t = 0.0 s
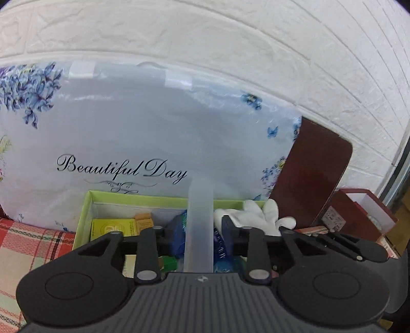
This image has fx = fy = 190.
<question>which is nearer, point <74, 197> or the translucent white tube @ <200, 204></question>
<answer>translucent white tube @ <200, 204></answer>
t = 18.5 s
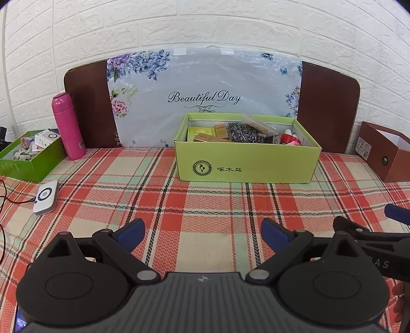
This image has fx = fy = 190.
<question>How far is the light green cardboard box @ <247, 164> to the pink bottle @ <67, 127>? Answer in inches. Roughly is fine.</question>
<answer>19</answer>
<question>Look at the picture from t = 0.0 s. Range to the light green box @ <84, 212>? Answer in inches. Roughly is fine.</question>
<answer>8</answer>
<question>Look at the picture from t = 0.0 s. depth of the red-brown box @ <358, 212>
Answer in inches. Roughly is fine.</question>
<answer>13</answer>
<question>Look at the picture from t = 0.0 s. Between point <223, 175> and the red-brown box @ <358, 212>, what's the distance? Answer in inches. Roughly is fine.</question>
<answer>15</answer>
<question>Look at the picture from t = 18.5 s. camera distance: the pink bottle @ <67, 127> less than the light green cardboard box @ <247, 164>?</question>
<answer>no</answer>
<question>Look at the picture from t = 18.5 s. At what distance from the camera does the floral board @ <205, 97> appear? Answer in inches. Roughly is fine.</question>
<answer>17</answer>
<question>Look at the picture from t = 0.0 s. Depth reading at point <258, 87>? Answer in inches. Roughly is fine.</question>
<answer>9</answer>
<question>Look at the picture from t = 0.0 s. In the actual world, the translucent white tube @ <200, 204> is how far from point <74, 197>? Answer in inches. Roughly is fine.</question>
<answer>8</answer>
